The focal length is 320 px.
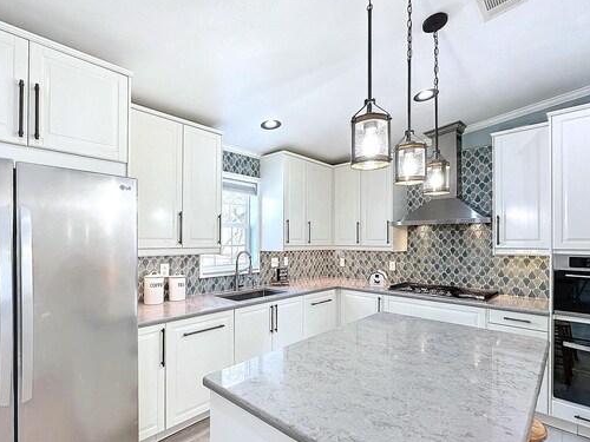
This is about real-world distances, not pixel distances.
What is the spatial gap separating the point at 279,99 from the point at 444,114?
65.1 inches

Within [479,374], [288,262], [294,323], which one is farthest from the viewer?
[288,262]

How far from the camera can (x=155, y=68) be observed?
2.15 m

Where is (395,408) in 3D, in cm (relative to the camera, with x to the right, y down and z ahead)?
(32, 61, 104)

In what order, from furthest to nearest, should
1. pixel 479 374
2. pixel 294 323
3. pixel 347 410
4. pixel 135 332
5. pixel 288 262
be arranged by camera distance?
pixel 288 262
pixel 294 323
pixel 135 332
pixel 479 374
pixel 347 410

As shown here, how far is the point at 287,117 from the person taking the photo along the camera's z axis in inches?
122

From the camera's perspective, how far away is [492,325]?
2.87 meters

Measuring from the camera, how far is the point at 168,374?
2.18 metres

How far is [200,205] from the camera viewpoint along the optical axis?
2.77 meters

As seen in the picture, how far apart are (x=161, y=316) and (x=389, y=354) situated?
154 centimetres

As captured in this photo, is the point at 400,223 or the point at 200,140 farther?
the point at 400,223

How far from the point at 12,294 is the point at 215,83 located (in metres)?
1.85

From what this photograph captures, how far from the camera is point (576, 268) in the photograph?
8.48 ft

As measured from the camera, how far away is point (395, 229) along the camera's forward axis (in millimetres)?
3909

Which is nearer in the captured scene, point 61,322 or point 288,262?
point 61,322

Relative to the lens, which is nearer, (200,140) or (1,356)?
(1,356)

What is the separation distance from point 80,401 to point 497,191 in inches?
139

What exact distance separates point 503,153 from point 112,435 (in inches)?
144

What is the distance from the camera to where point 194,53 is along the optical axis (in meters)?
2.05

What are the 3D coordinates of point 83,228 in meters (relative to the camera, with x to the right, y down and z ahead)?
(-1.03, 0.04, 1.49)

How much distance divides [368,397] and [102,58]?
2354 mm

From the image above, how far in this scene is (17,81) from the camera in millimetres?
1452

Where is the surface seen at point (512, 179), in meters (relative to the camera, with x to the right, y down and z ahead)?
(1.92, -0.35, 3.08)
